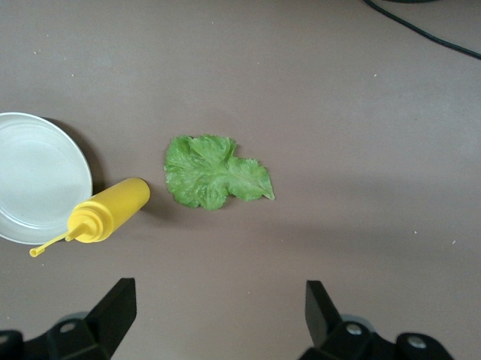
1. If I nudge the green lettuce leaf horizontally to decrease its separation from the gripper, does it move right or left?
Right.
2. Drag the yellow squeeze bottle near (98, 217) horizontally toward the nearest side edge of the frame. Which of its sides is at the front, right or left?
Left.
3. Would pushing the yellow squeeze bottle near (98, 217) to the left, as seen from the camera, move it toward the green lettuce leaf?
No.
